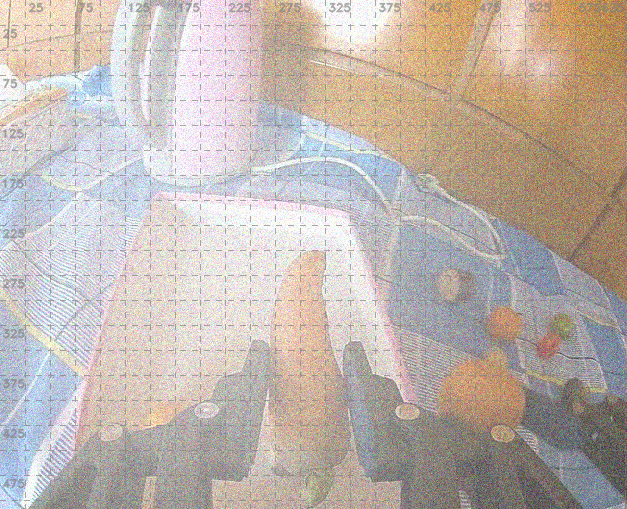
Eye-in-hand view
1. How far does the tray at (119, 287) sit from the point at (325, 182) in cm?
~27.4 centimeters
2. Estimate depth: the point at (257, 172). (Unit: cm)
Looks like 38.5 centimeters.
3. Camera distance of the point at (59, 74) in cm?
Approximately 46.7 centimeters.
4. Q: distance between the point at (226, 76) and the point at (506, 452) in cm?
My estimate is 33.8 centimeters.
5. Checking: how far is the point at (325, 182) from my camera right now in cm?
It's roughly 39.0 centimeters from the lens.
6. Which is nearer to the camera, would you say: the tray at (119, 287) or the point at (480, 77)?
the tray at (119, 287)
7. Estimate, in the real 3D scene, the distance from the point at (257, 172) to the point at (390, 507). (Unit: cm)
They're about 36.8 centimeters apart.
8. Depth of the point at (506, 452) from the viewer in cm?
Somewhere near 5.5 centimeters.
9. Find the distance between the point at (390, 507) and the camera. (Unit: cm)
Close to 14.0 centimeters.
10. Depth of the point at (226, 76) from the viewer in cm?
Roughly 27.3 centimeters.
